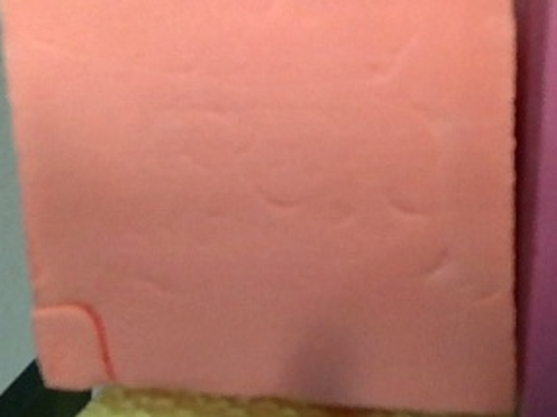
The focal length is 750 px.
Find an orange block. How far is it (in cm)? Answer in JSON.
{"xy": [262, 121], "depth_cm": 8.9}
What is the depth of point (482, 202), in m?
0.087
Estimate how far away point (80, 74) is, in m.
0.091
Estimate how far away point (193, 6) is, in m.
0.089
